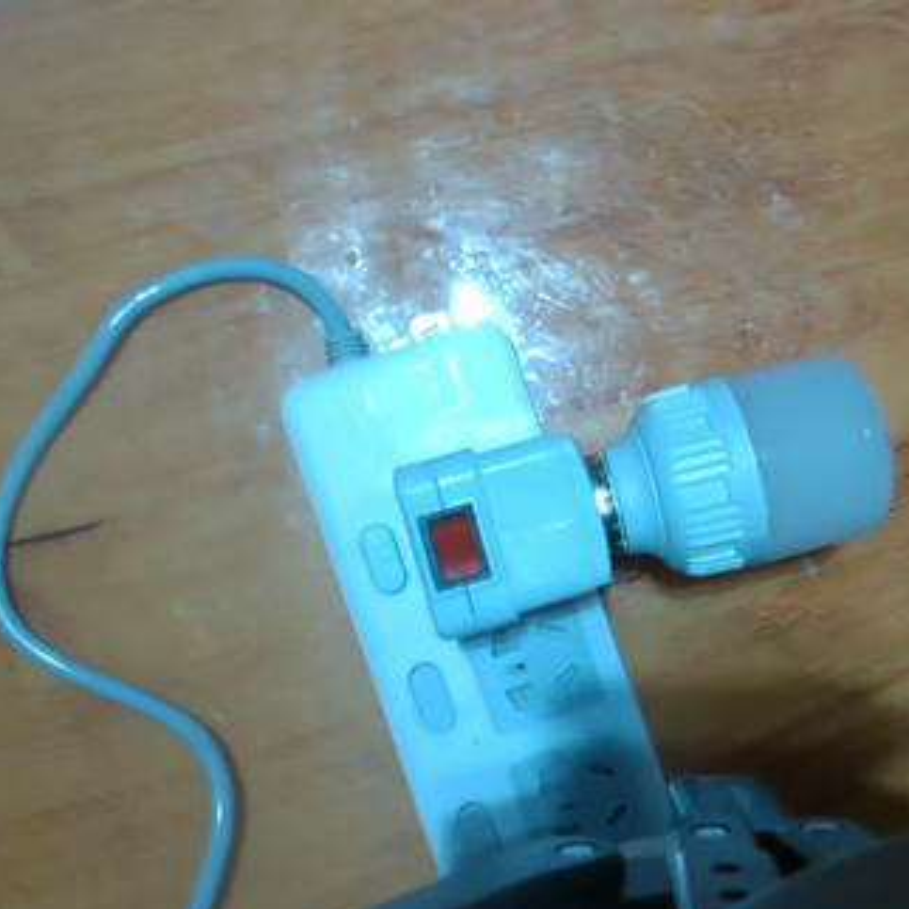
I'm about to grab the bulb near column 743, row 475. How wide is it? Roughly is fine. 5 cm.
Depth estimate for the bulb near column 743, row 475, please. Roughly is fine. 30 cm.
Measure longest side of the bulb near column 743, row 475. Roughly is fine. 7 cm.
